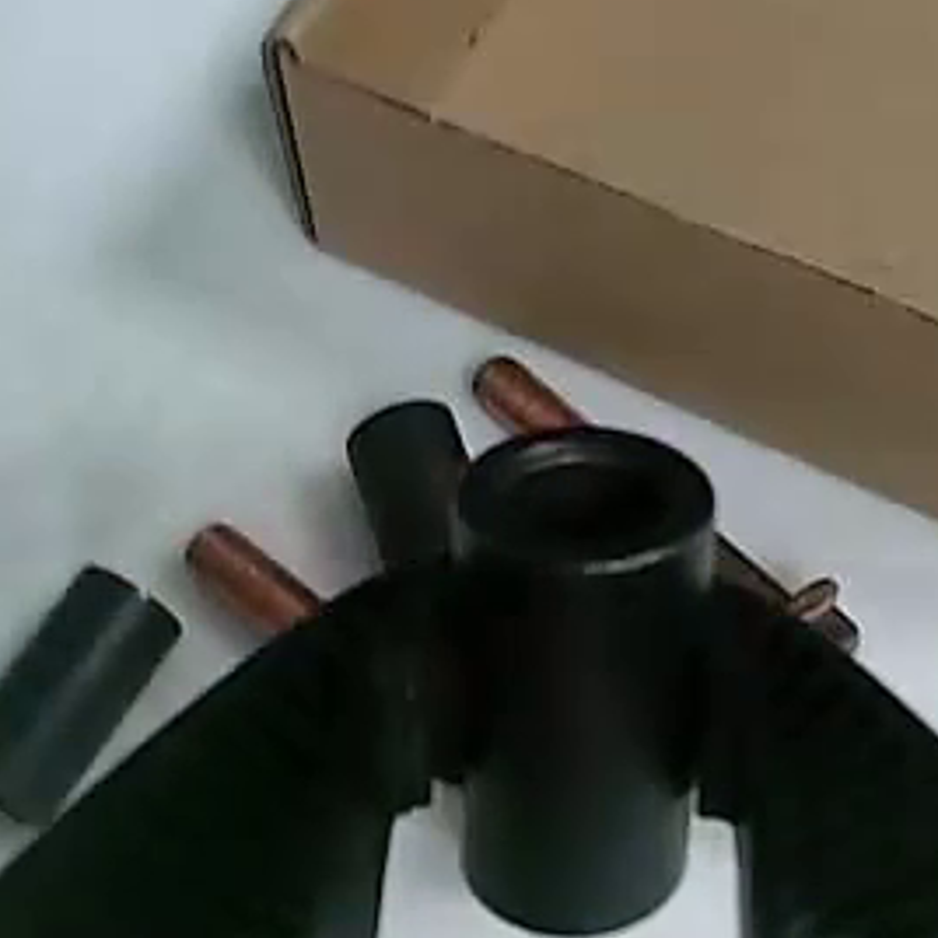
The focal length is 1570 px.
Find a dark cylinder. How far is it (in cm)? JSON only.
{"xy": [610, 792], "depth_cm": 12.7}
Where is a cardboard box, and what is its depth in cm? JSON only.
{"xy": [719, 61], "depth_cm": 30.2}
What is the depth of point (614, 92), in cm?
29.7
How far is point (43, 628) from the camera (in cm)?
22.6
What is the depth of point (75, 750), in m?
0.22
